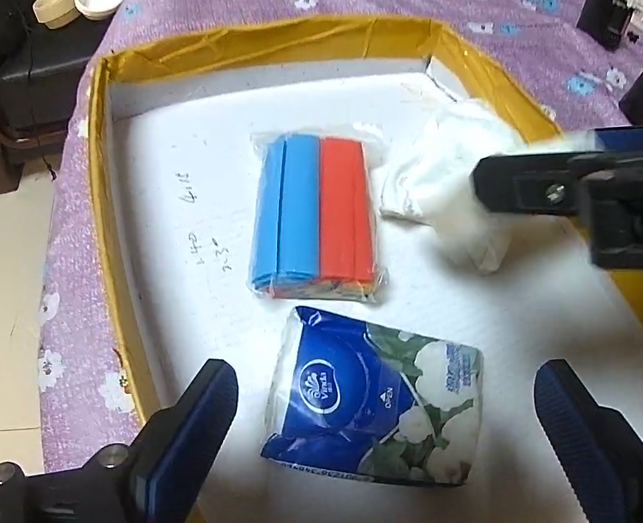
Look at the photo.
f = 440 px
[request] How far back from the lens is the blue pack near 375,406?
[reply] 138 millimeters from the camera.
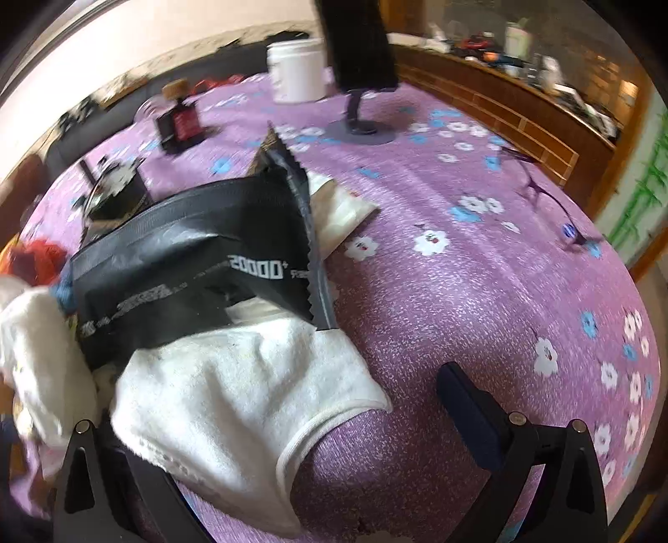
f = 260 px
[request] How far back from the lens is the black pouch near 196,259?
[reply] 65 millimeters from the camera.
